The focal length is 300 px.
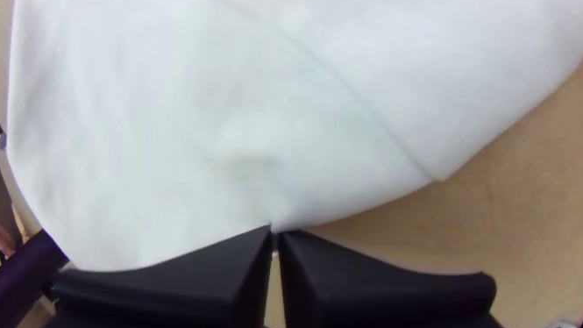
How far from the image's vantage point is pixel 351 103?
0.084 metres

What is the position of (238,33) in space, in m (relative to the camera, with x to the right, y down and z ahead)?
(-0.016, -0.039, 0.083)

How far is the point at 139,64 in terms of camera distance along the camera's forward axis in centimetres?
9.7

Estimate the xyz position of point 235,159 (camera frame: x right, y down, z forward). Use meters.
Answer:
(-0.020, -0.002, 0.105)

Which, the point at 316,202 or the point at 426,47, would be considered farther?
the point at 316,202

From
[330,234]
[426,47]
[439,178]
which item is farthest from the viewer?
[330,234]

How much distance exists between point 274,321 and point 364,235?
9.5cm

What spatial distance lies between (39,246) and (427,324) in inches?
7.90

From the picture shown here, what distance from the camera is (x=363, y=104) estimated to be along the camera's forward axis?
83mm

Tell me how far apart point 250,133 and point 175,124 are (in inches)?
1.18

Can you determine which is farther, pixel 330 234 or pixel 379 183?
pixel 330 234

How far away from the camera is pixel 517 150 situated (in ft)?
0.256

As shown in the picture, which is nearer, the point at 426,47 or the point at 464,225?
the point at 426,47

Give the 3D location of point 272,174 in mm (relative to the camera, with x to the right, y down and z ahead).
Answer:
(-7, 4, 103)

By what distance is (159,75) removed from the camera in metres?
0.097

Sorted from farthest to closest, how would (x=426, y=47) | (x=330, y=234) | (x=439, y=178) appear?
(x=330, y=234), (x=439, y=178), (x=426, y=47)

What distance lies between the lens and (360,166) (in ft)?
0.304

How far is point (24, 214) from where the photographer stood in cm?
28.9

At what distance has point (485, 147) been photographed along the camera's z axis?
82 mm

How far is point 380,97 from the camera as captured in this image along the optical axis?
0.264 feet

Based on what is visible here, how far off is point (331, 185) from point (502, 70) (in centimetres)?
6.6

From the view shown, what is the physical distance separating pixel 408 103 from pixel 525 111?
0.040 m
